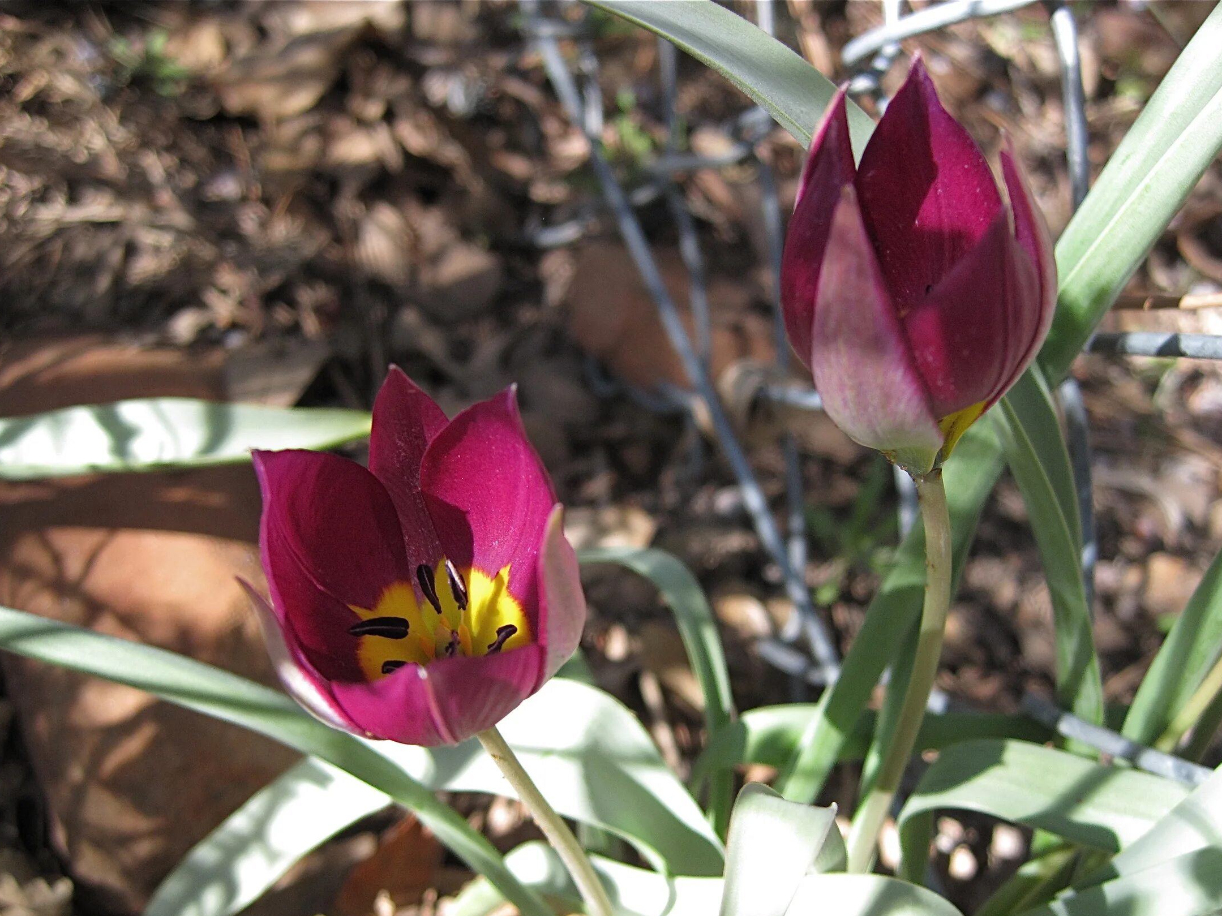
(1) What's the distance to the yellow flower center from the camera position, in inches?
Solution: 6.5 inches.
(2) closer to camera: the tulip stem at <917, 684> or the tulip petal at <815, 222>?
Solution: Going with the tulip petal.
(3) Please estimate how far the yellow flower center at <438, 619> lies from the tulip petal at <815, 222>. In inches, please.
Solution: I get 2.6 inches.
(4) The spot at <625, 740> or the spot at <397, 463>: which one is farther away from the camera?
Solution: That would be the spot at <625, 740>.
